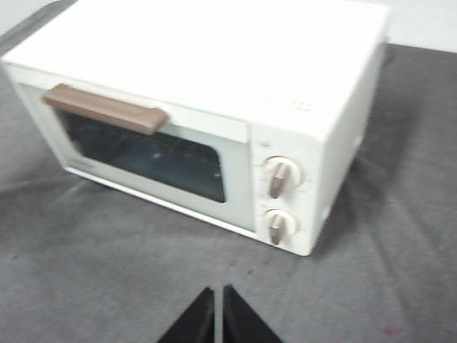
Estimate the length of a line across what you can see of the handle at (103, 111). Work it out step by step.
True size ~ 2.4 cm
Opposite edges: (101, 120), (107, 97)
Size in pixels = sqrt((107 - 101)**2 + (120 - 97)**2) = 24 px
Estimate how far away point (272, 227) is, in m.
0.382
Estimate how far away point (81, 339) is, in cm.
42.7
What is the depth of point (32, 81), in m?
0.418
